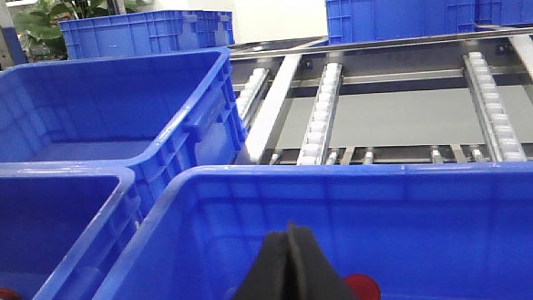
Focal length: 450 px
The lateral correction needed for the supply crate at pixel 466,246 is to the right.
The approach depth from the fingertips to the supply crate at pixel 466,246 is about 0.242 m.
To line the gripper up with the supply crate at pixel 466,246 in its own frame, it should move 0.164 m to the right and 0.157 m down.
